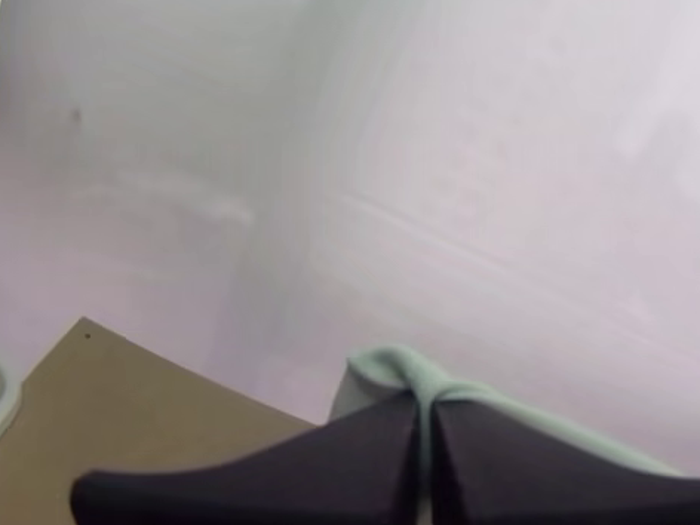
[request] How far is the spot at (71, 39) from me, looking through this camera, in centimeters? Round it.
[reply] About 57 centimeters from the camera.
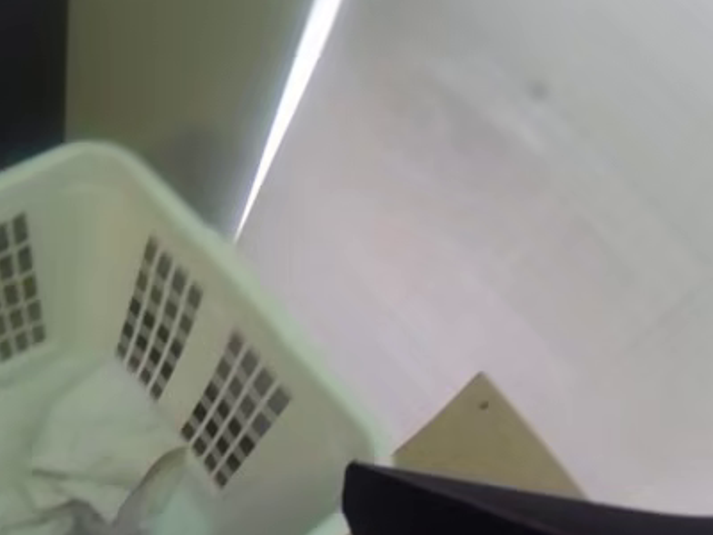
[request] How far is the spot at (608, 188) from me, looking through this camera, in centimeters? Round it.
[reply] About 54 centimeters from the camera.
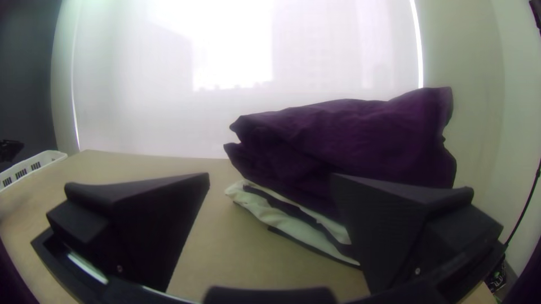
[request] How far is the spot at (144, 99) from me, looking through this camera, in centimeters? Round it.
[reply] About 69 centimeters from the camera.
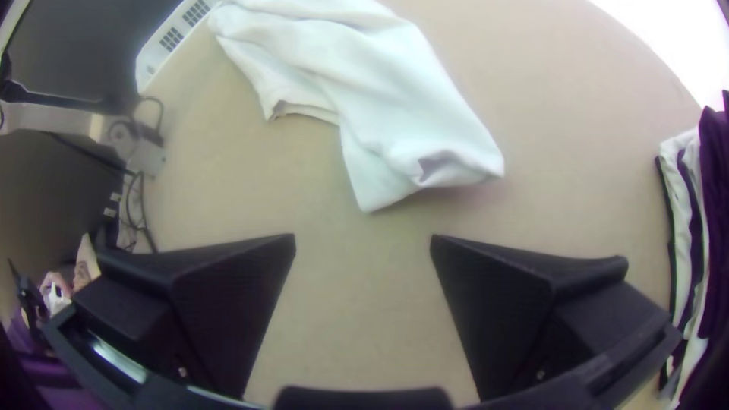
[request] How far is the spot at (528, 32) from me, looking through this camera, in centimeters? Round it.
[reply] About 24 centimeters from the camera.
